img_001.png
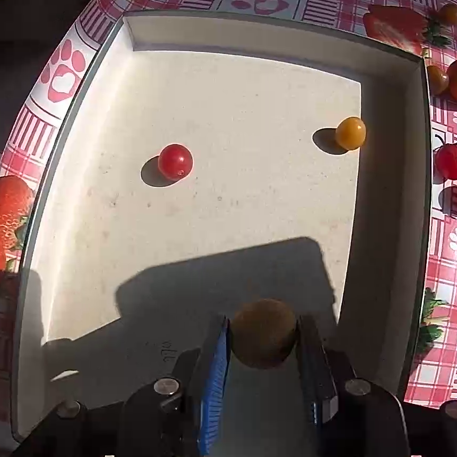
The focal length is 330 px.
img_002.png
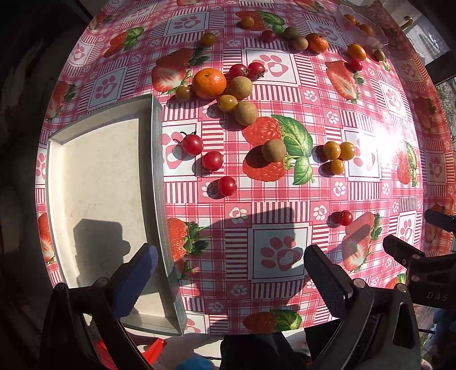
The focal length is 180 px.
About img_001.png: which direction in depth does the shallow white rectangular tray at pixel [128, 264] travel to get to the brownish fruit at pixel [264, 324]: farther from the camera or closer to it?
Closer.
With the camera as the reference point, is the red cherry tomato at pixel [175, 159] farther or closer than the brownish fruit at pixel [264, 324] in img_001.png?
Farther.
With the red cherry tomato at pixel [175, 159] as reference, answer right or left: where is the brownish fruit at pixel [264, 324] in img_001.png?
Right.
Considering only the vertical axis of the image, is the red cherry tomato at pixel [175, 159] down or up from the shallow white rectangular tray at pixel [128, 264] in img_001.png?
Up.
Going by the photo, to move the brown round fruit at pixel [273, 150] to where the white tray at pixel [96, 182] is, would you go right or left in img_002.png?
Left.
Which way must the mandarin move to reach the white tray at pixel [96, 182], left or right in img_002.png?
Left.
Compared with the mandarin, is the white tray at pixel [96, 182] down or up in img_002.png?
Down.
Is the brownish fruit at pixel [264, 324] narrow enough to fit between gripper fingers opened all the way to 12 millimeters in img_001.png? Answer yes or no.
No.
